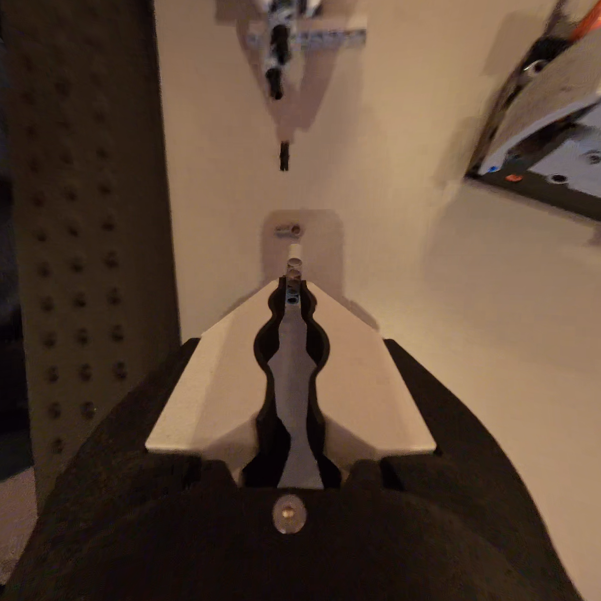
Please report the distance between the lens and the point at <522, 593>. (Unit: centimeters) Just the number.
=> 4.1
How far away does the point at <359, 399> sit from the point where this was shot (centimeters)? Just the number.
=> 7.4
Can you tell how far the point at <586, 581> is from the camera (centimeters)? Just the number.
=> 15.3
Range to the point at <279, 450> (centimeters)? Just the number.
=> 17.4
